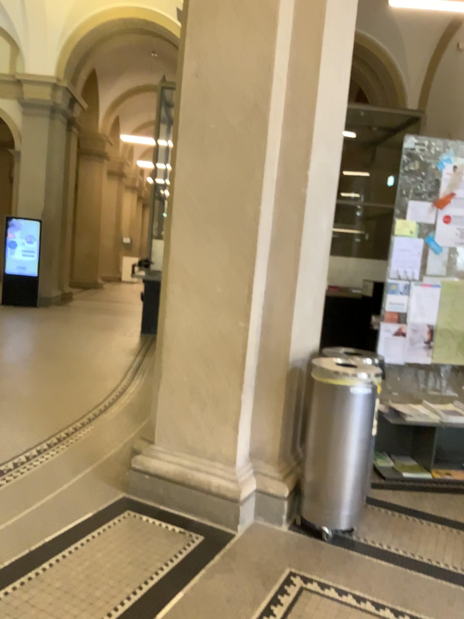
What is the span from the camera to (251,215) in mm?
2711

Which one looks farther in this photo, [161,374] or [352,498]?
[161,374]

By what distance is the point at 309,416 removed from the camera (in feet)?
9.20

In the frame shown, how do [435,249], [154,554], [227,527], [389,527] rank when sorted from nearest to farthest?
1. [154,554]
2. [227,527]
3. [389,527]
4. [435,249]

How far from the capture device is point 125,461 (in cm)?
347

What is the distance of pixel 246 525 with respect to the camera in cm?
276

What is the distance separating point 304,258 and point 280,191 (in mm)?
408

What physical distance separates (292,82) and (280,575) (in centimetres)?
242

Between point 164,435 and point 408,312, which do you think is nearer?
point 164,435

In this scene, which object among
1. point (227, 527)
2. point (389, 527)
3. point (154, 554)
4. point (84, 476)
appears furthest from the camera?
point (84, 476)

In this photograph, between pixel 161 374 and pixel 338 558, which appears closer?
pixel 338 558

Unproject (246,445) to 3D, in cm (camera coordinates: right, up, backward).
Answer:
(7, -75, -284)

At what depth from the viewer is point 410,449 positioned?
379cm

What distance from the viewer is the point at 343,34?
281 cm

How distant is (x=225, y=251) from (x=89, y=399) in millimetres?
2500

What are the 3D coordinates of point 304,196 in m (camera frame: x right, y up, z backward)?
(0.39, 0.62, -2.88)

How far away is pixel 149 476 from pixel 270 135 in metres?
1.98

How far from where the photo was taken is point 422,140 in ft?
12.7

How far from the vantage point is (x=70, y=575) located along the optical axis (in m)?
2.25

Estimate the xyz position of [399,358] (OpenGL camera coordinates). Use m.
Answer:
(1.23, -0.37, -3.86)

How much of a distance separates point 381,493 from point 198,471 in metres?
1.32

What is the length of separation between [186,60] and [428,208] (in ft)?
6.57

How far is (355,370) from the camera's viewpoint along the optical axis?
103 inches
